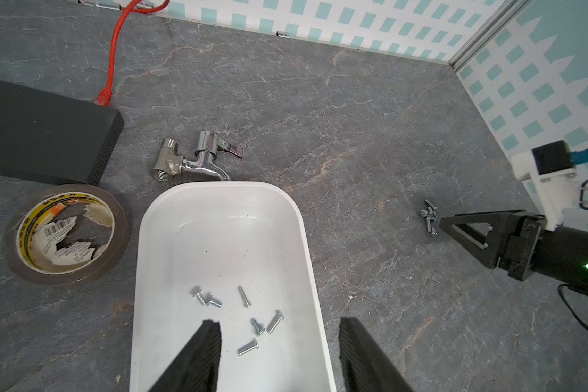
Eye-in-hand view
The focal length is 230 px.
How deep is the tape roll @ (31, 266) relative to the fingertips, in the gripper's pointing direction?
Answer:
The tape roll @ (31, 266) is 10.5 cm ahead.
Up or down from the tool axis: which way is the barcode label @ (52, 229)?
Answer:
The gripper should go down.
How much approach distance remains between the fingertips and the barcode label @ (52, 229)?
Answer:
14.1 cm along the approach axis.
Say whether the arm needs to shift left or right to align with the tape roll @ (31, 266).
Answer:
Left, that's it.
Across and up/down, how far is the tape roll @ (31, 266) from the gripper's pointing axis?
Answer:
The gripper should go 22.8 cm to the left and 6.0 cm down.
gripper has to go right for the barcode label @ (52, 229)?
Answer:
no
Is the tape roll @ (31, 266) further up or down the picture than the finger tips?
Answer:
The tape roll @ (31, 266) is further up in the picture.
